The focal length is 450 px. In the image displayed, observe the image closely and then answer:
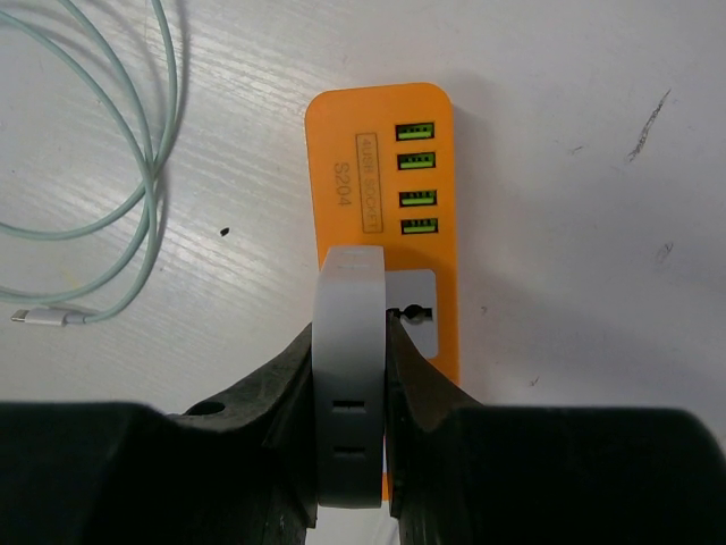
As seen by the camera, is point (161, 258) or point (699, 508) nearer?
point (699, 508)

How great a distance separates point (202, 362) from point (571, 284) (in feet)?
0.545

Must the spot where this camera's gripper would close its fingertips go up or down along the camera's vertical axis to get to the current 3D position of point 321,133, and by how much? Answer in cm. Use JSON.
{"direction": "up", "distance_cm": 6.3}

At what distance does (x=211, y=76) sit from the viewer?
17.3cm

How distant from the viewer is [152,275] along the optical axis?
0.647 feet

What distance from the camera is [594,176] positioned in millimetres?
169

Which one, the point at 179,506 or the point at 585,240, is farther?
the point at 585,240

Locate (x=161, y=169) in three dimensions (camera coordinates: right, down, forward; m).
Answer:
(-0.088, -0.042, 0.184)

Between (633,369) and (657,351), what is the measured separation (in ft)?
0.040

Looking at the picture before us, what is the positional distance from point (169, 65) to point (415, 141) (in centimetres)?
10.4

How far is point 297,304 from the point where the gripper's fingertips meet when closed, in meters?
0.053

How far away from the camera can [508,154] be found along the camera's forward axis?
0.558 feet

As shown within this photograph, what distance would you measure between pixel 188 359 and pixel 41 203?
0.093 metres

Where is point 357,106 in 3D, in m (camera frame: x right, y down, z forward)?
(-0.005, -0.052, 0.142)

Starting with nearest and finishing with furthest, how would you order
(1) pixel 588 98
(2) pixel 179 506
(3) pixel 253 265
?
(2) pixel 179 506 < (1) pixel 588 98 < (3) pixel 253 265

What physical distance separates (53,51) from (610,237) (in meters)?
0.226

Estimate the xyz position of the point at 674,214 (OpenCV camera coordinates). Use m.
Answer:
(0.117, -0.022, 0.170)

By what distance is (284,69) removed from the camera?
0.170m

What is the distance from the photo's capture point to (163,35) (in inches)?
6.63

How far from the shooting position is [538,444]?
0.032 metres

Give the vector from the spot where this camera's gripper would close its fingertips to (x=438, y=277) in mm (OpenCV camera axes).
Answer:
(28, -16, 5)

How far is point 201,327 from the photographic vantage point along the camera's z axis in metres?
0.202

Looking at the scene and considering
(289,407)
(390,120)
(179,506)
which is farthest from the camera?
(390,120)

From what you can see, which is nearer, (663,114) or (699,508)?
(699,508)

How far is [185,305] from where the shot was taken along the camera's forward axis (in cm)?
20.0

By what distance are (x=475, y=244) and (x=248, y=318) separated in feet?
0.339

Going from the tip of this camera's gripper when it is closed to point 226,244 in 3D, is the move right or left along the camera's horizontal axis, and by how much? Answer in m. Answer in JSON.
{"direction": "left", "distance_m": 0.057}
